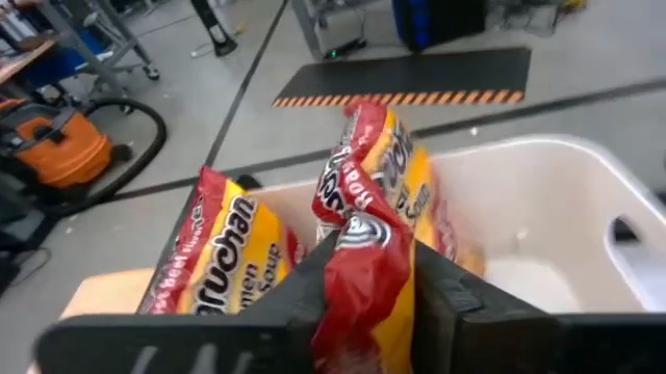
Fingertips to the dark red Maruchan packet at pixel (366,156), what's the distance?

About 3.1cm.

